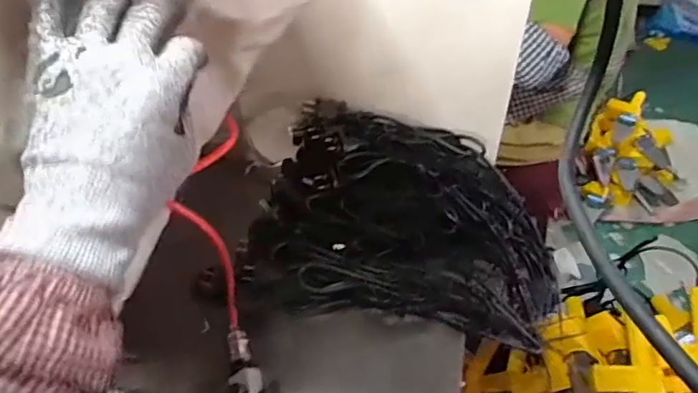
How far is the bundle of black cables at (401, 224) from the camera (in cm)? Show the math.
Endpoints: (252, 224), (558, 304)
True size ≈ 39.0 cm
Size in the image = sqrt((558 - 252)^2 + (304 - 224)^2) = 316 px
Focal length ≈ 560 px
Distance = focal length * true size / size in the image = 560 * 39.0 / 316 = 69.1 cm
